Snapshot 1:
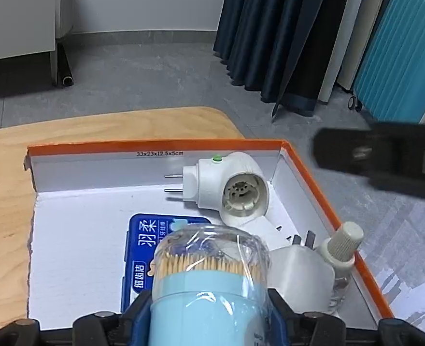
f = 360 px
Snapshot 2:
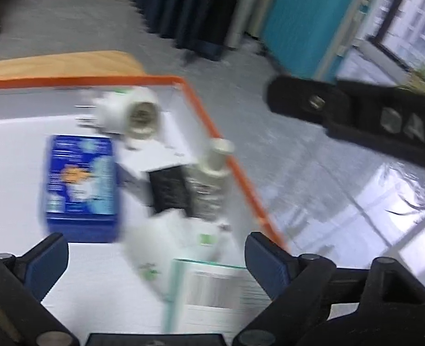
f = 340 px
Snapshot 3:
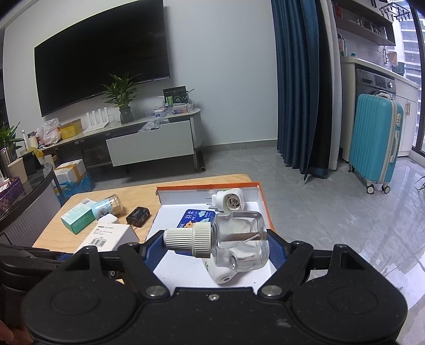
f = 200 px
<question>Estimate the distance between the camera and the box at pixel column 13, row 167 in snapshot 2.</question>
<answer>10.6 inches</answer>
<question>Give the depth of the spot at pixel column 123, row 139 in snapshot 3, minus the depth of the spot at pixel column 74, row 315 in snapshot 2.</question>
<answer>40.0 inches</answer>
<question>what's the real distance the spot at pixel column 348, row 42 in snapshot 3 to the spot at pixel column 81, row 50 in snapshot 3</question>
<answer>105.0 inches</answer>
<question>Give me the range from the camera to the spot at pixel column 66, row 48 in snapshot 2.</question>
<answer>44.3 inches</answer>
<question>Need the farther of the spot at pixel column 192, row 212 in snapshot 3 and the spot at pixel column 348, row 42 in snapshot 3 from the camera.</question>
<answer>the spot at pixel column 348, row 42 in snapshot 3</answer>
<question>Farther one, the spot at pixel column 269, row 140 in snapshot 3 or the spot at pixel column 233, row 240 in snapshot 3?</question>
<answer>the spot at pixel column 269, row 140 in snapshot 3</answer>
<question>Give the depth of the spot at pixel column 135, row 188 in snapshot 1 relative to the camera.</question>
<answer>12.3 inches</answer>
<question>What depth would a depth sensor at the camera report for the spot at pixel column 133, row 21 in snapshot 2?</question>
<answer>56.3 inches</answer>
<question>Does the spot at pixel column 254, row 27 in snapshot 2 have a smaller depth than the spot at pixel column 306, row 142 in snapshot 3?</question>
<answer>no</answer>
